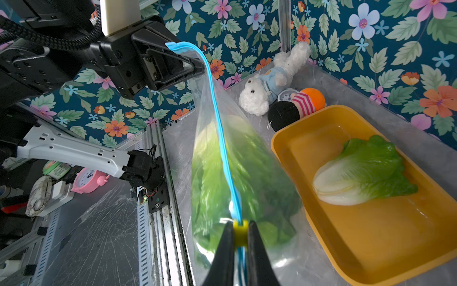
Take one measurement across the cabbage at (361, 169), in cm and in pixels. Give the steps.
Real size ≈ 14.0 cm
Edges: (356, 138), (367, 200)
Size in the image = √((367 - 356)² + (200 - 138)²) = 63 px
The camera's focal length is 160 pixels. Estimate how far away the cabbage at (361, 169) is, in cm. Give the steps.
Depth = focal length · real size / size in the image = 160 · 14.0 / 63 = 35.6 cm
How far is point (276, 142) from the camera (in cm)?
47.8
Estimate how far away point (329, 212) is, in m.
0.391
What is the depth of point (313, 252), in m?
0.364
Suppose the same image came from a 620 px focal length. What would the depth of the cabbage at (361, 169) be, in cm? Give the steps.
Depth = focal length · real size / size in the image = 620 · 14.0 / 63 = 137.8 cm
